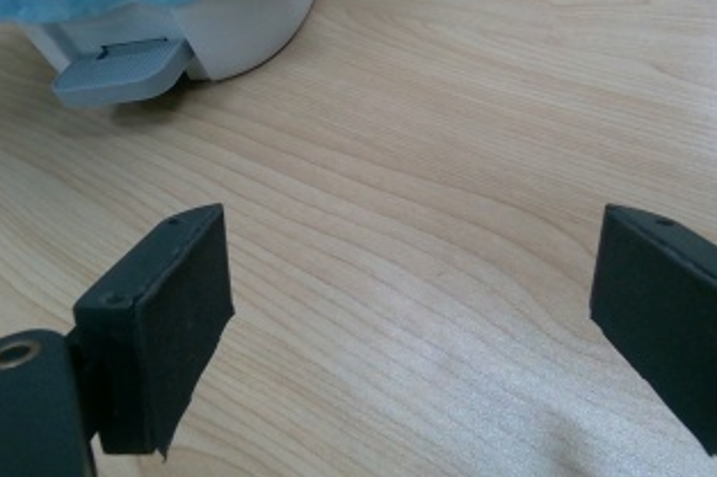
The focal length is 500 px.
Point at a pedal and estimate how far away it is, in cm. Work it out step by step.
Pixel: (117, 71)
Edge pixels: (54, 81), (186, 65)
Span in pixels = sqrt((186 - 54)^2 + (81 - 65)^2) = 133 px
Real span: about 6.9 cm
Depth = focal length * real span / span in pixels = 500 * 6.9 / 133 = 25.9 cm
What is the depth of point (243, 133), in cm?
24.3
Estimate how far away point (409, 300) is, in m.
0.167
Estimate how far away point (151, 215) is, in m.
0.218
